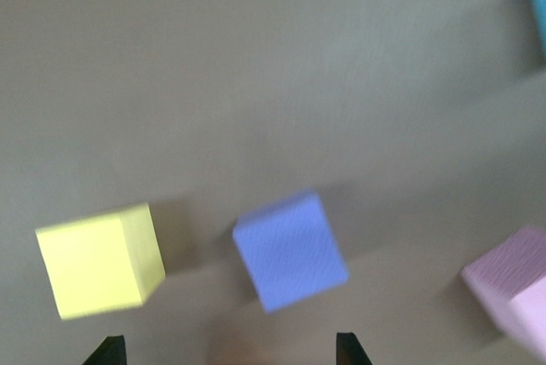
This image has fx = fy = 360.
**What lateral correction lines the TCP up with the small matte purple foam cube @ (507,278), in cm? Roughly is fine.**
right by 20 cm

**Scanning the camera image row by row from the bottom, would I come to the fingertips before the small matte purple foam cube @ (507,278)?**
yes

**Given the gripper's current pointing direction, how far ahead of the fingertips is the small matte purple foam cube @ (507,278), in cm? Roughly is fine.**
roughly 10 cm

